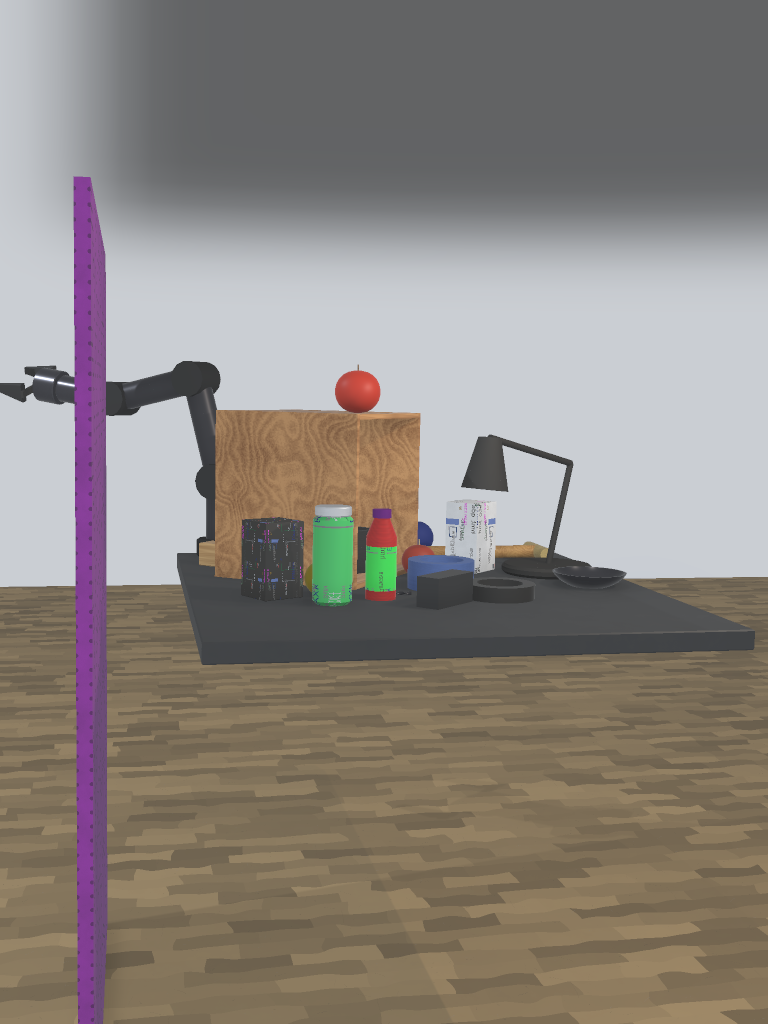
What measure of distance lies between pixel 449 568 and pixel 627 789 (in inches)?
64.47

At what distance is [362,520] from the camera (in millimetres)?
2218

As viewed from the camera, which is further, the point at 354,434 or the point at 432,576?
the point at 354,434

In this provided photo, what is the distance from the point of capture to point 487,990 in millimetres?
2173

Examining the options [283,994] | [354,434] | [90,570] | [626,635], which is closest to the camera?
[90,570]

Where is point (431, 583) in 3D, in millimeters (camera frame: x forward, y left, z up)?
(1790, -72, -108)

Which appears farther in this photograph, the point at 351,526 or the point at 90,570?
the point at 351,526

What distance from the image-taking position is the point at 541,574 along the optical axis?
6.907 ft

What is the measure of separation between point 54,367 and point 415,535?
87.2 cm

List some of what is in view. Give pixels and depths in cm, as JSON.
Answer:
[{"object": "block", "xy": [444, 589], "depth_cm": 179.7}, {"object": "bottle", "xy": [381, 557], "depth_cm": 184.6}]

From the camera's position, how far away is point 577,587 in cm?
202.4

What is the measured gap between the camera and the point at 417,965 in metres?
2.262

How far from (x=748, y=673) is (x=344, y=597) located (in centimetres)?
336.0

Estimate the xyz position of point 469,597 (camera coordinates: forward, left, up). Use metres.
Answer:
(1.858, -0.134, -0.134)

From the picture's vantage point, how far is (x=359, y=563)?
2072mm

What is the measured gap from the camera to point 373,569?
6.074 feet

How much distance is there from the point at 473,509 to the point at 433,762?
155.7cm

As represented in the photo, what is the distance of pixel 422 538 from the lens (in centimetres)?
237.4
